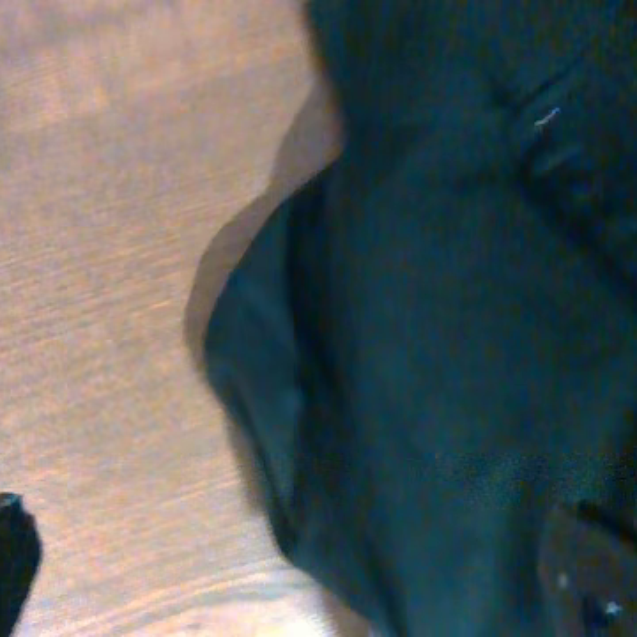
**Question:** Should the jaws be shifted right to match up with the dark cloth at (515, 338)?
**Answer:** yes

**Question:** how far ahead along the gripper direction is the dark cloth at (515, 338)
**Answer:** approx. 6 inches

